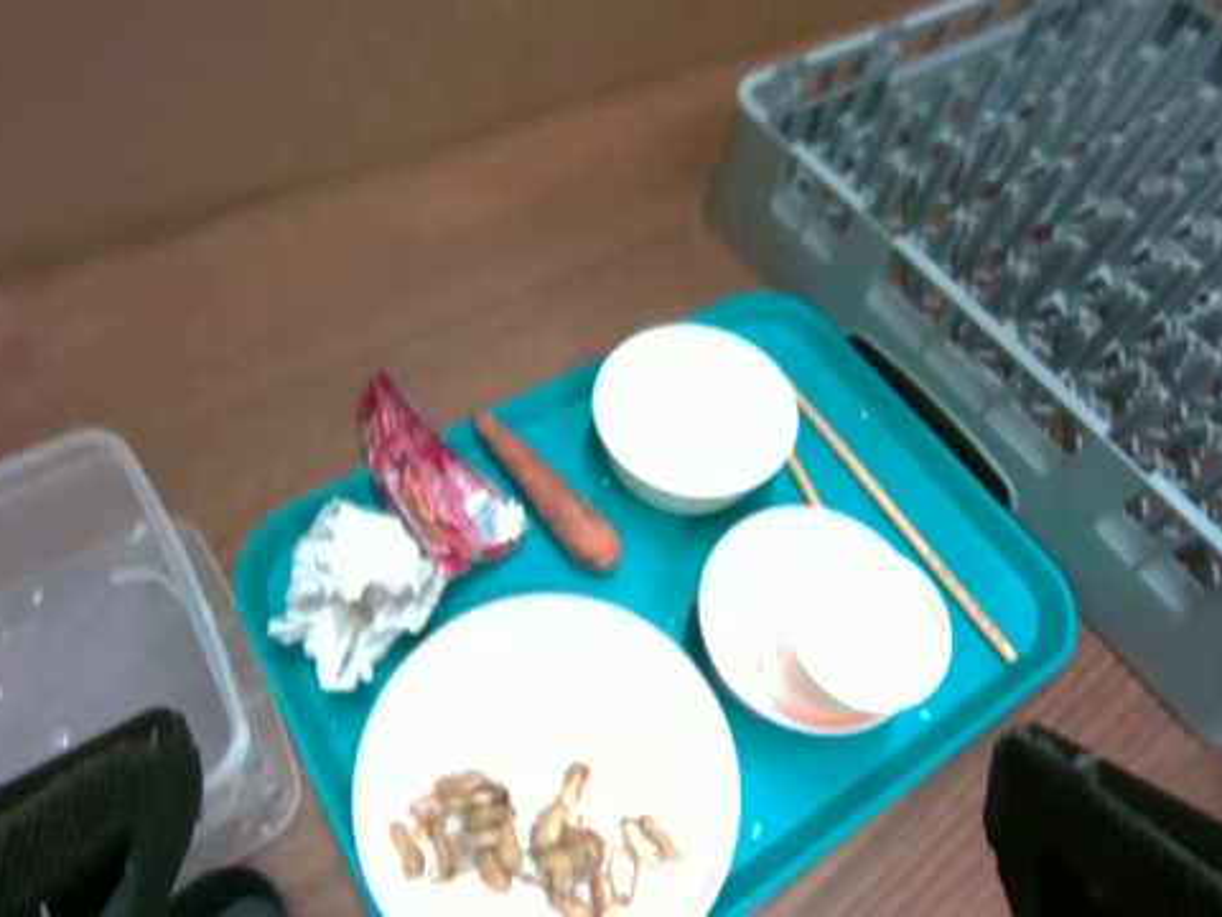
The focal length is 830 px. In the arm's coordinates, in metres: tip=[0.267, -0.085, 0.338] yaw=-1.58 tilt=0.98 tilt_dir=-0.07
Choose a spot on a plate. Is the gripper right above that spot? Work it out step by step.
Plate: at (551, 683)
Spot straight below the gripper: (533, 886)
Offset right in the image ~ 0.006 m
Offset up in the image ~ 0.096 m
Image right, in the arm's axes = (cos(yaw), sin(yaw)) = (cos(-1.58), sin(-1.58)) = (-0.009, -1.000)
Image up, in the arm's axes = (-sin(yaw), cos(yaw)) = (1.000, -0.009)
Move = offset right * image right + offset up * image up = 0.006 * (-0.009, -1.000) + 0.096 * (1.000, -0.009) = (0.096, -0.007) m
New position = tip + move = (0.267, -0.085) + (0.096, -0.007) = (0.363, -0.092) m
Distance to move = sqrt(0.096**2 + (-0.007)**2) = 0.096 m
Lined up (within 0.02 m)? 0.096 >= 0.02, so no
